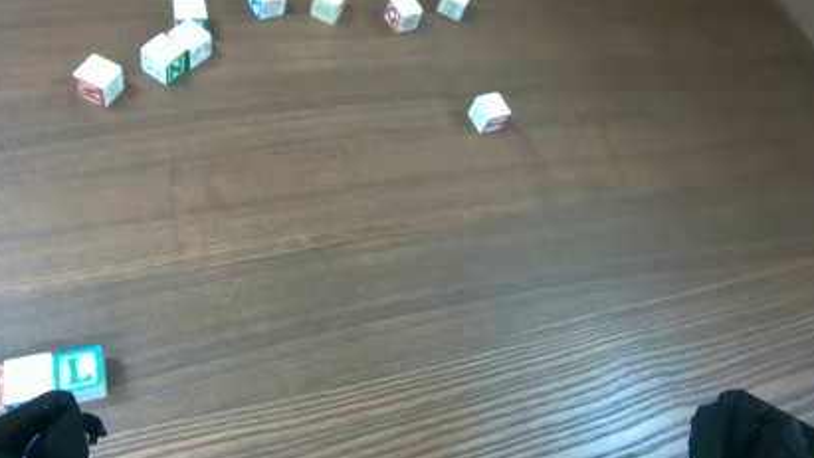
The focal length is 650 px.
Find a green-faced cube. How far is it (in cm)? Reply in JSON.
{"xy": [76, 363], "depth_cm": 44.3}
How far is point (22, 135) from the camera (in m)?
0.552
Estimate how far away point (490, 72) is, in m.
0.743
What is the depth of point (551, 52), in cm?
79.0
